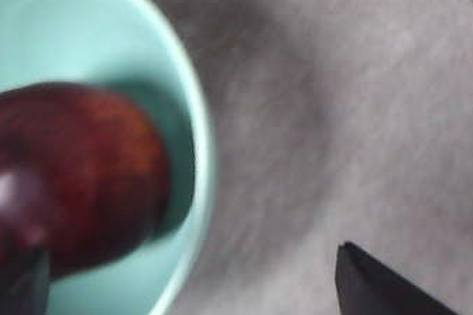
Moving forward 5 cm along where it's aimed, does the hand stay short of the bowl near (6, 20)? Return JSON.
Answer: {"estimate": true}
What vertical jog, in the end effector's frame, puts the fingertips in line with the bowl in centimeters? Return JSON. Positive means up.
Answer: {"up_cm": 2.8}
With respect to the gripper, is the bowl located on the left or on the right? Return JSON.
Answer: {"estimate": "left"}
